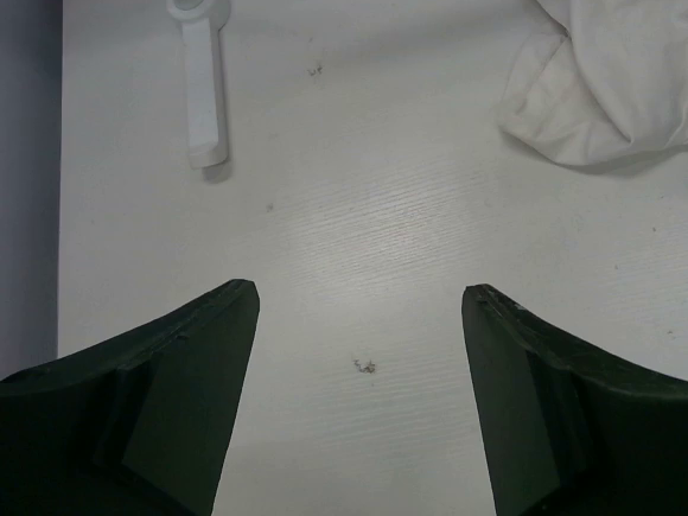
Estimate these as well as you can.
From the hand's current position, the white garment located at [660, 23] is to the right.
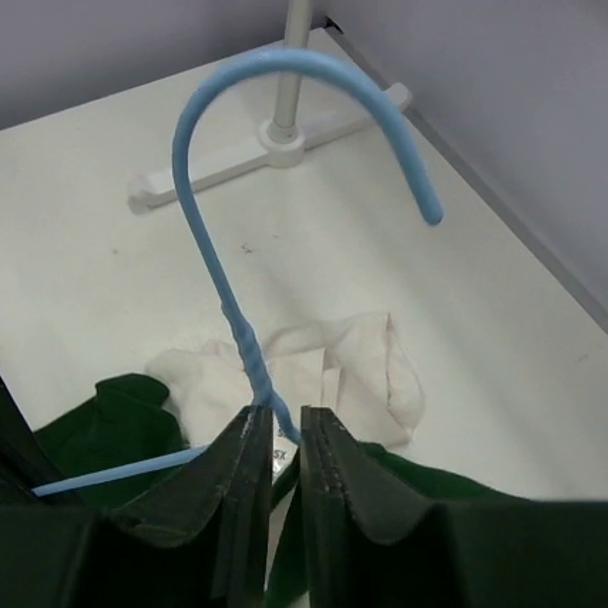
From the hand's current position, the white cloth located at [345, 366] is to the right.
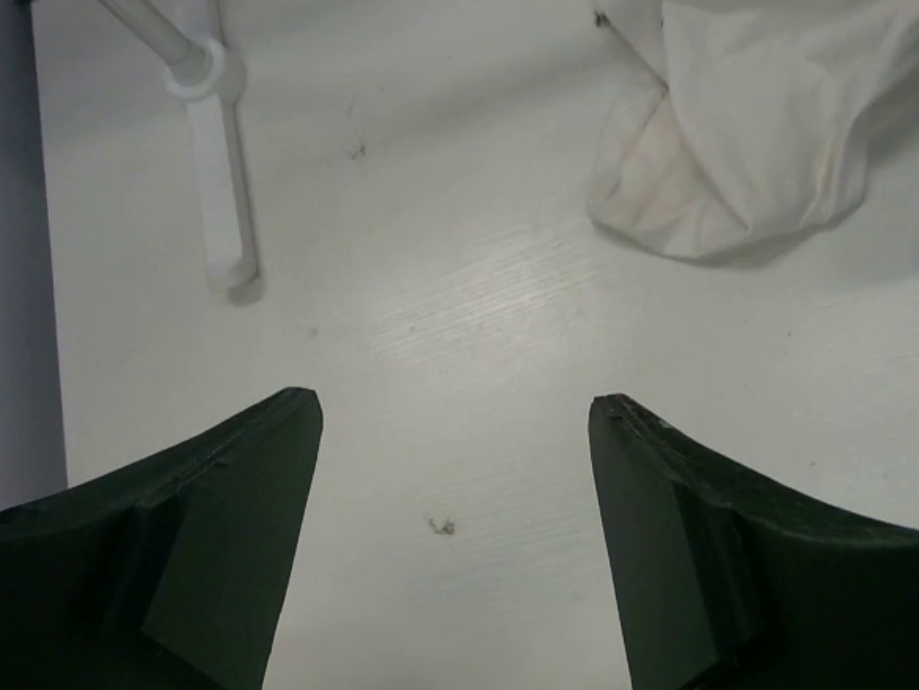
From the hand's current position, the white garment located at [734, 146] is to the right.
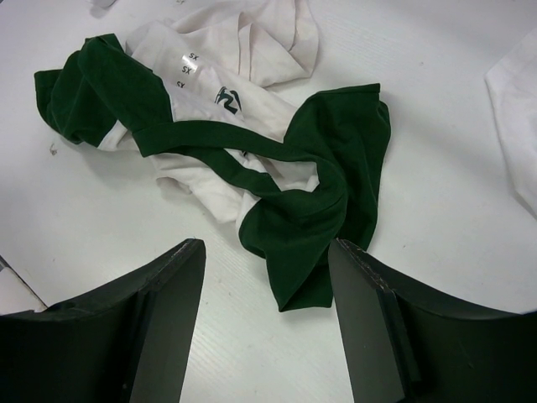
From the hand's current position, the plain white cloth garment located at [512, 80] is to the right.
